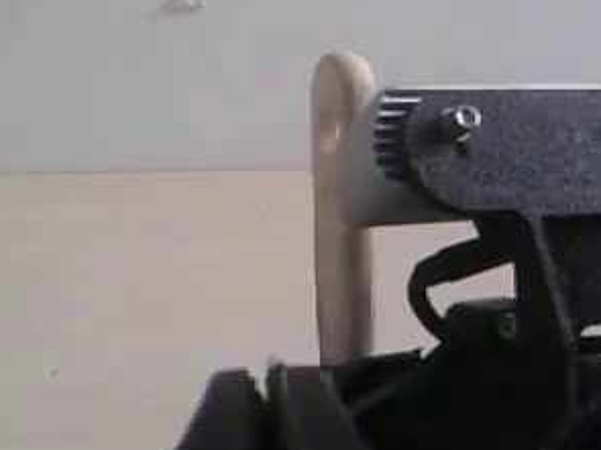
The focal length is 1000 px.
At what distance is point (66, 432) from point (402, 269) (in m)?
0.250

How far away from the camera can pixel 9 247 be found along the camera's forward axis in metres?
0.592

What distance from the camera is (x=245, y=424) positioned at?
0.329 feet

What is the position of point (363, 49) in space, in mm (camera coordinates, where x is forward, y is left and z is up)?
(717, -45, 126)

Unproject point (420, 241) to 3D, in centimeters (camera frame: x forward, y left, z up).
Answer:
(66.4, -7.9, -1.0)

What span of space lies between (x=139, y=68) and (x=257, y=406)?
0.595 m

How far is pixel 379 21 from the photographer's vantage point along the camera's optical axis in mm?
709

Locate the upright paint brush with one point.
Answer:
(341, 222)

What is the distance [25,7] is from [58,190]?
0.124 m

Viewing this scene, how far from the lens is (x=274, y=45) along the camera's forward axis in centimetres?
69.8

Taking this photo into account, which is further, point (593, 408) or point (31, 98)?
point (31, 98)

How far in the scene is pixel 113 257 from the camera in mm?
596

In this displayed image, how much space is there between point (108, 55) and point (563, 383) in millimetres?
538

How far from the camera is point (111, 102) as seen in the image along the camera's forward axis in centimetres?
68.4

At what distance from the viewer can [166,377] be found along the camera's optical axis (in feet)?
1.620

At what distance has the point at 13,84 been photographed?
65.8 centimetres

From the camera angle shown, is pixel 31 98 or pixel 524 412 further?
pixel 31 98
